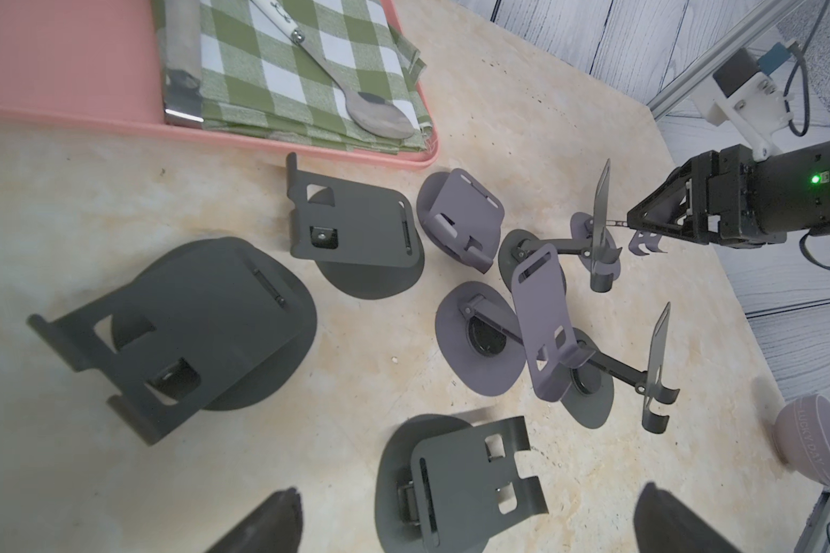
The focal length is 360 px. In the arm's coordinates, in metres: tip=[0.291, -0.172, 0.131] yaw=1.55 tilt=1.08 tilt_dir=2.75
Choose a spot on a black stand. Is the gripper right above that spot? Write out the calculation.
Black stand: at (210, 335)
Spot straight below the gripper: (330, 504)
Error right in the image ~ -0.069 m
Error up in the image ~ 0.063 m
Image right, in the arm's axes = (cos(yaw), sin(yaw)) = (cos(1.55), sin(1.55)) = (0.021, 1.000)
Image up, in the arm's axes = (-sin(yaw), cos(yaw)) = (-1.000, 0.021)
Move = error right * image right + error up * image up = -0.069 * (0.021, 1.000) + 0.063 * (-1.000, 0.021) = (-0.064, -0.068) m
Goal = tip + move = (0.291, -0.172) + (-0.064, -0.068) = (0.227, -0.240) m
Distance to move = sqrt((-0.064)**2 + (-0.068)**2) = 0.093 m
Lined up (within 0.02 m)? 0.093 >= 0.02, so no
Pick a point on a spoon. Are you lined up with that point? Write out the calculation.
Spoon: at (374, 115)
Spot straight below the gripper: (330, 504)
Error right in the image ~ -0.016 m (measured in the arm's xy plane; from this camera angle, the point appears right of the landing spot)
Error up in the image ~ 0.238 m
Image right, in the arm's axes = (cos(yaw), sin(yaw)) = (cos(1.55), sin(1.55)) = (0.021, 1.000)
Image up, in the arm's axes = (-sin(yaw), cos(yaw)) = (-1.000, 0.021)
Move = error right * image right + error up * image up = -0.016 * (0.021, 1.000) + 0.238 * (-1.000, 0.021) = (-0.238, -0.011) m
Goal = tip + move = (0.291, -0.172) + (-0.238, -0.011) = (0.053, -0.183) m
Distance to move = sqrt((-0.238)**2 + (-0.011)**2) = 0.238 m
Lined up (within 0.02 m)? 0.238 >= 0.02, so no
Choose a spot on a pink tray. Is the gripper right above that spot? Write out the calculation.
Pink tray: at (47, 50)
Spot straight below the gripper: (330, 504)
Error right in the image ~ -0.172 m
Error up in the image ~ 0.184 m
Image right, in the arm's axes = (cos(yaw), sin(yaw)) = (cos(1.55), sin(1.55)) = (0.021, 1.000)
Image up, in the arm's axes = (-sin(yaw), cos(yaw)) = (-1.000, 0.021)
Move = error right * image right + error up * image up = -0.172 * (0.021, 1.000) + 0.184 * (-1.000, 0.021) = (-0.188, -0.168) m
Goal = tip + move = (0.291, -0.172) + (-0.188, -0.168) = (0.103, -0.340) m
Distance to move = sqrt((-0.188)**2 + (-0.168)**2) = 0.252 m
Lined up (within 0.02 m)? 0.252 >= 0.02, so no
